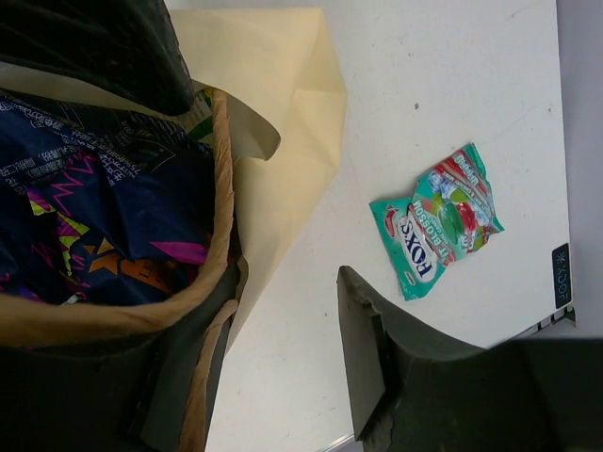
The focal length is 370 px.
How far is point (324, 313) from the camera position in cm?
45.1

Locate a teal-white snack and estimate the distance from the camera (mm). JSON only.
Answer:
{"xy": [438, 218], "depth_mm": 441}

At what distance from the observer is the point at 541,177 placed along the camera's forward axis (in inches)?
19.99

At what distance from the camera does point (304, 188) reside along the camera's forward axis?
0.680 feet

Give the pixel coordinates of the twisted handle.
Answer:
[219,188]

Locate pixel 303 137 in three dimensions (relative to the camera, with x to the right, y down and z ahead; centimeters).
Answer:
(0.1, -5.6, 22.1)

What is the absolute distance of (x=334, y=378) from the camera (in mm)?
482

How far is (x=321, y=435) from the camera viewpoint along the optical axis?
0.50m

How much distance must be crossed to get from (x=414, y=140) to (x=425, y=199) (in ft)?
0.23

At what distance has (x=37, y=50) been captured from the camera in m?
0.09

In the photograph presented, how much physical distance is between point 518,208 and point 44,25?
1.830 ft

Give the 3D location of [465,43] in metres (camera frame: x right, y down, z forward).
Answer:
(0.189, -0.217, 0.421)

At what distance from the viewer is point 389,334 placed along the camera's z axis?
81 millimetres

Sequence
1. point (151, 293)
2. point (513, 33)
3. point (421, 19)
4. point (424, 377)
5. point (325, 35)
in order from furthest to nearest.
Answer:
point (513, 33), point (421, 19), point (325, 35), point (151, 293), point (424, 377)

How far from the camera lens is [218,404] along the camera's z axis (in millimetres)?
436

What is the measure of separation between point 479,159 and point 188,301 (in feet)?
1.47

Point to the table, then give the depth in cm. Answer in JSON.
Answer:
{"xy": [528, 325], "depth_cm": 57.8}

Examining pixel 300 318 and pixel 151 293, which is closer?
pixel 151 293

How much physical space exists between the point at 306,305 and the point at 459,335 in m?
0.25

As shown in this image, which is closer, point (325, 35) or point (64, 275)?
point (64, 275)
